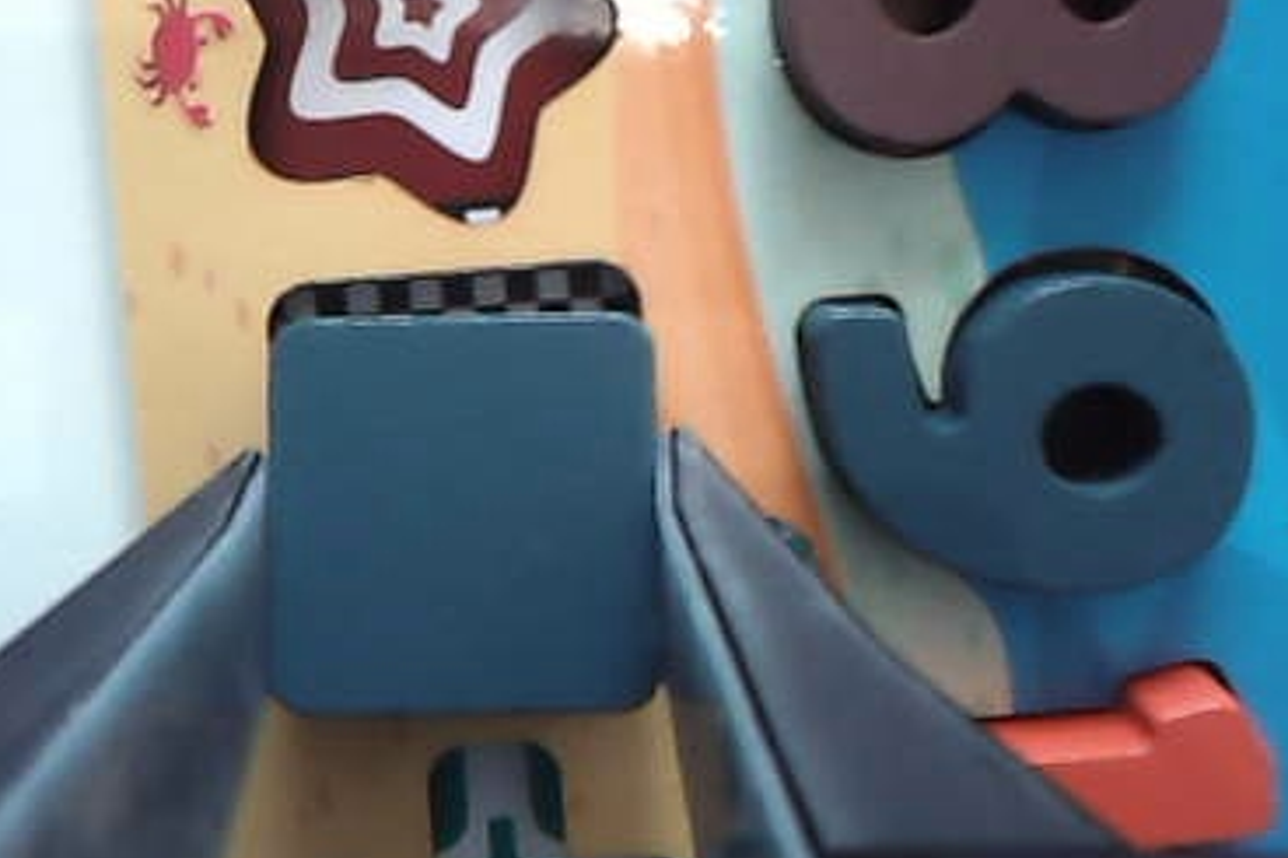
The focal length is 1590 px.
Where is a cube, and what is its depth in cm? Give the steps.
Position in the image: (463, 509)
Edge pixels: (467, 309), (467, 712)
Size in pixels = 712 − 309 = 403 px
True size ≈ 2.9 cm
Depth = focal length × true size / size in pixels = 1590 × 2.9 / 403 = 11.4 cm
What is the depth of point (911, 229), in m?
0.144
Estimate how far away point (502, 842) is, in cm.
14.9
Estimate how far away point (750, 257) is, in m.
0.144
